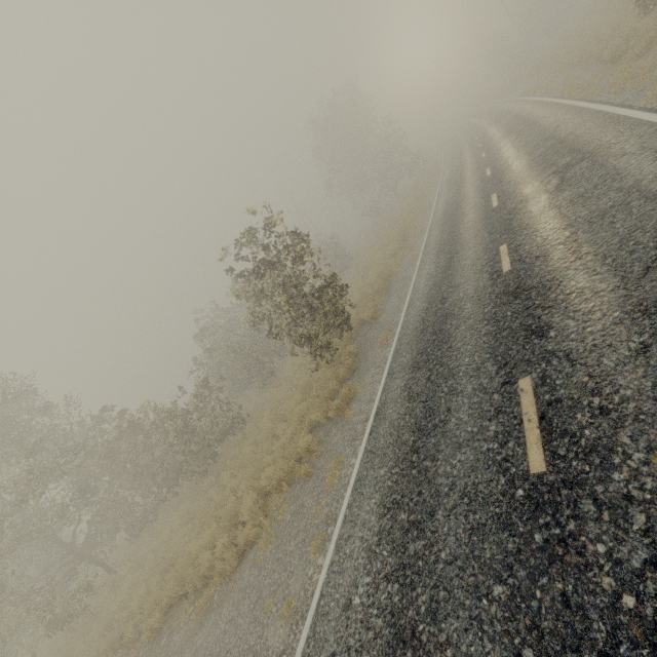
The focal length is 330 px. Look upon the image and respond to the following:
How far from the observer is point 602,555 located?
2713 mm

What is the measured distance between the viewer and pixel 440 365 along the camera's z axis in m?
6.72

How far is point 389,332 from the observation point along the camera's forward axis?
37.0 feet

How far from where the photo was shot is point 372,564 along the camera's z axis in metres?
4.56

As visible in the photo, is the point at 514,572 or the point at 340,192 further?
the point at 340,192

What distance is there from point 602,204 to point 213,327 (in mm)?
24410

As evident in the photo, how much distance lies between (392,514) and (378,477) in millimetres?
934

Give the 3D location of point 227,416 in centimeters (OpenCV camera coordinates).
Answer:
(-526, 457, 1709)

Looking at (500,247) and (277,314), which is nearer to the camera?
(500,247)

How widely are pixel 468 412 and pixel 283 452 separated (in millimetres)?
6768

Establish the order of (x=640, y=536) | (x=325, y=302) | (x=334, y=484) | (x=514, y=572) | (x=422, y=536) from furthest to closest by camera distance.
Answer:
(x=325, y=302) → (x=334, y=484) → (x=422, y=536) → (x=514, y=572) → (x=640, y=536)

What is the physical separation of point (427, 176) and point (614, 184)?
33748 mm

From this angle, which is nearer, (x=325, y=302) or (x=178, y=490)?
(x=325, y=302)

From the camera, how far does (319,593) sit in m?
5.02

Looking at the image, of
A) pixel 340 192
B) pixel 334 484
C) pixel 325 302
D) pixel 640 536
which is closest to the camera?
pixel 640 536

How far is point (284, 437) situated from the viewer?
11.3 m

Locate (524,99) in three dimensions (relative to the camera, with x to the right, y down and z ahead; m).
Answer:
(13.75, -16.13, 23.09)

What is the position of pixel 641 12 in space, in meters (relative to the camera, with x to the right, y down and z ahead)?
(12.97, -13.10, 13.63)

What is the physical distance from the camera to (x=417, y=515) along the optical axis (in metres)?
4.50

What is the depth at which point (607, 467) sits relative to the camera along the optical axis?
313 cm

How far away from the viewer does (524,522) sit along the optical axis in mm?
3361
